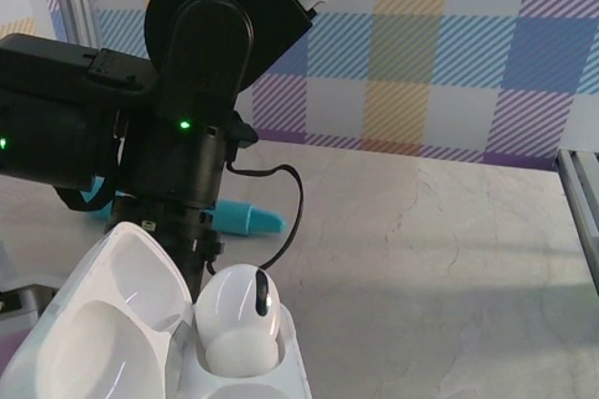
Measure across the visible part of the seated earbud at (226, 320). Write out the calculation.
True span ≈ 1.4 cm
Edges: (196, 320), (280, 320)
Span in the image = 280 - 196 = 84 px
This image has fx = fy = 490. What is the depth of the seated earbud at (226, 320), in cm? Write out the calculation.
Distance from the camera = focal length * true span / span in the image = 490 * 1.4 / 84 = 8.2 cm
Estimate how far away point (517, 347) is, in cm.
36.6
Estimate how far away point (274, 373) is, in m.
0.074
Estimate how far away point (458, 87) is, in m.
0.654
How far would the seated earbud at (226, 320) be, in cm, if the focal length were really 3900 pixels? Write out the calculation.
Distance from the camera = focal length * true span / span in the image = 3900 * 1.4 / 84 = 65.0 cm
